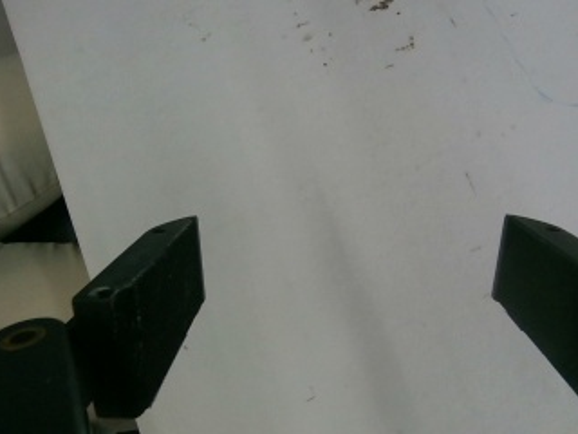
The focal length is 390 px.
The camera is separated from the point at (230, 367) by 23 cm.
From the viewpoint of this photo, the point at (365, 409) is 21 cm away.
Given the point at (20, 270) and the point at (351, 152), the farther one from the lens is the point at (20, 270).
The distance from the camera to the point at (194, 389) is 23 cm.
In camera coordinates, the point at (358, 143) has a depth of 24 cm.
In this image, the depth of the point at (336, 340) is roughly 22 cm.
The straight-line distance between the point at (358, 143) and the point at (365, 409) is 15 cm.
